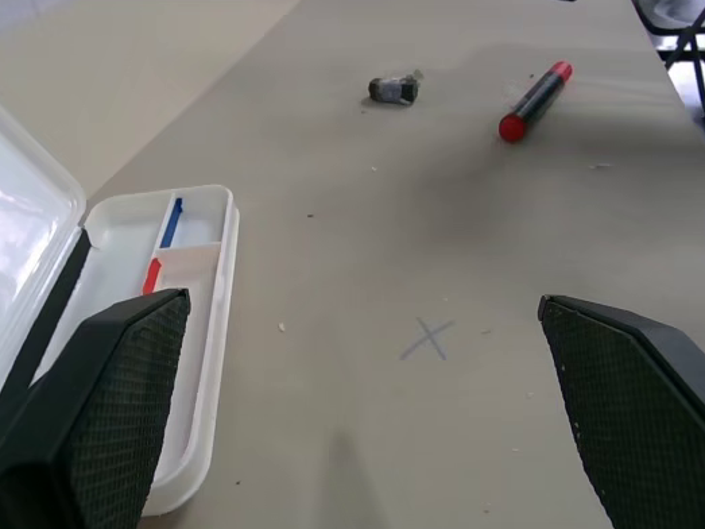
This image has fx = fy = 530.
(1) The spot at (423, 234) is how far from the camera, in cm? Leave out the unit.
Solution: 28.7
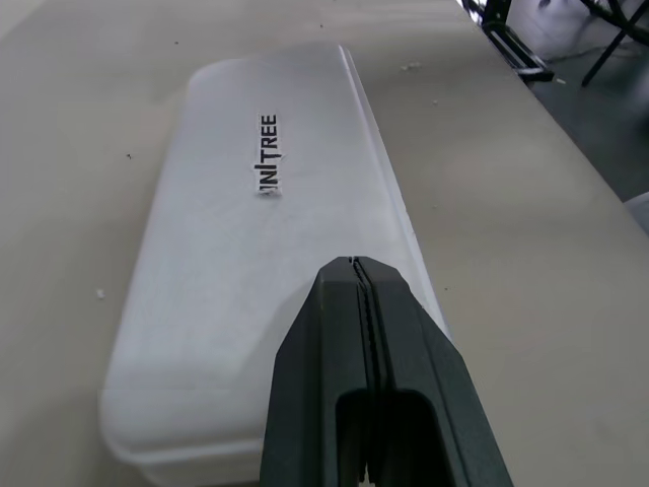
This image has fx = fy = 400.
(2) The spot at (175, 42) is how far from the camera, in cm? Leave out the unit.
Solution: 28.0
